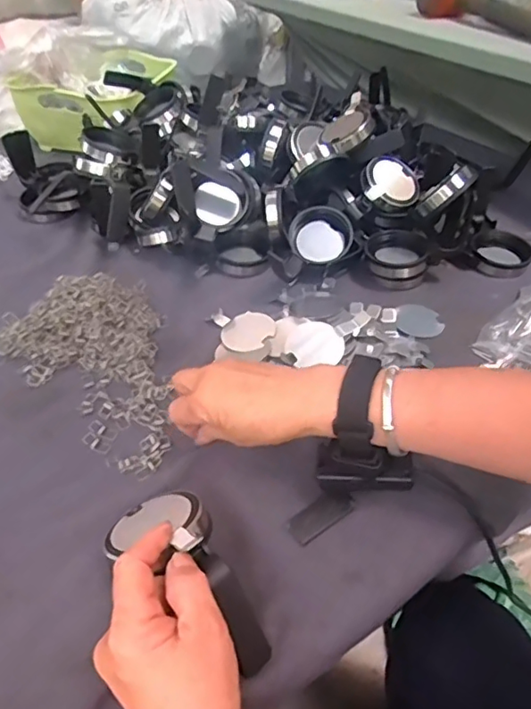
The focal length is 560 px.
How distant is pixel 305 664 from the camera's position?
34.7 centimetres

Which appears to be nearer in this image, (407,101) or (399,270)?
(399,270)

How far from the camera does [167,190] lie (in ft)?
2.120

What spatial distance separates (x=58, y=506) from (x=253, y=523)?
0.148 metres

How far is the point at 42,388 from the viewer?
514 mm

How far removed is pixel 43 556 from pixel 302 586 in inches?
7.25

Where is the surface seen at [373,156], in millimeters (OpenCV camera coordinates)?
(127, -232, 656)

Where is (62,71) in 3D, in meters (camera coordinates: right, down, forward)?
(-0.332, -0.462, 0.915)

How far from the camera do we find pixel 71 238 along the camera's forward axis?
0.717 meters

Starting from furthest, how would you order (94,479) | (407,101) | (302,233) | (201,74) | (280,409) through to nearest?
(201,74) > (407,101) > (302,233) > (94,479) > (280,409)

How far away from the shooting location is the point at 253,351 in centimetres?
54.1

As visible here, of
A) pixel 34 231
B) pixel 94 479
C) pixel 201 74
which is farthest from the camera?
pixel 201 74

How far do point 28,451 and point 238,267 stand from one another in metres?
0.310

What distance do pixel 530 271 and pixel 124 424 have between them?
0.522 metres

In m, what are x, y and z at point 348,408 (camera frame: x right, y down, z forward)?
(0.057, 0.037, 0.383)

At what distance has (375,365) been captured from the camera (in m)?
0.401

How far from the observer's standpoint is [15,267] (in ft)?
2.218

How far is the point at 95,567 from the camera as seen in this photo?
0.390 meters

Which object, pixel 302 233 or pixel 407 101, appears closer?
pixel 302 233

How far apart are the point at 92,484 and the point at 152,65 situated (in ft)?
2.688

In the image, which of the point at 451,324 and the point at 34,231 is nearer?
the point at 451,324

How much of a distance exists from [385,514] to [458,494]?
56 millimetres

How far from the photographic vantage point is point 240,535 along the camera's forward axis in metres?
0.410
